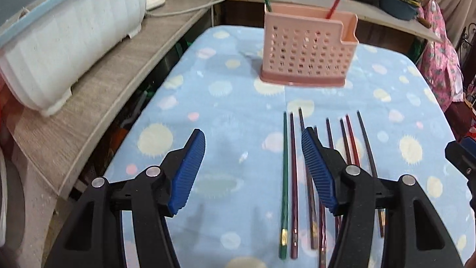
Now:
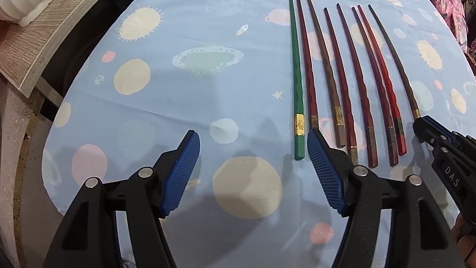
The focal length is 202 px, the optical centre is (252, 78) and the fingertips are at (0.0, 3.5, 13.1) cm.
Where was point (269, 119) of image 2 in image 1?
[262, 233]
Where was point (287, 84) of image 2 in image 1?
[277, 207]
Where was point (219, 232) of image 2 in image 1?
out of view
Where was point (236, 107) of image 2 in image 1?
[238, 224]
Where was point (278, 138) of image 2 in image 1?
[268, 245]
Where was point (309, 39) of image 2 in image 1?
[297, 163]
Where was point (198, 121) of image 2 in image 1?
[211, 234]
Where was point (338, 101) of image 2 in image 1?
[315, 217]
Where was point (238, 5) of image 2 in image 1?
[239, 129]
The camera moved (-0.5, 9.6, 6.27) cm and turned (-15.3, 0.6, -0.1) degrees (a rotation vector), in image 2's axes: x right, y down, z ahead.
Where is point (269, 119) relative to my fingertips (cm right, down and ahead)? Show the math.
Match in image 1: (262, 233)
Lens distortion: too large to triangulate
Estimated depth ≈ 17.4 cm
Right of the camera ≈ 1.5 cm
Down from the camera ≈ 3.7 cm
From the fingertips = (right, down, depth) - fingertips = (1.5, 3.7, 17.4) - (0.0, 3.5, 13.1) = (1.5, 0.2, 4.3) cm
Between the fingers? no
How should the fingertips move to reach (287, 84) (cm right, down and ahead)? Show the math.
Match in image 1: (277, 207)
Lens distortion: too large to triangulate
Estimated depth ≈ 19.6 cm
Right of the camera = (x - centre x) × depth / focal length = (287 - 252) × 19.6 / 202 = 3.4 cm
Down from the camera = (y - centre y) × depth / focal length = (84 - 78) × 19.6 / 202 = 0.6 cm
From the fingertips = (right, down, depth) - fingertips = (3.4, 0.6, 19.6) - (0.0, 3.5, 13.1) = (3.4, -2.9, 6.5) cm
Between the fingers? no
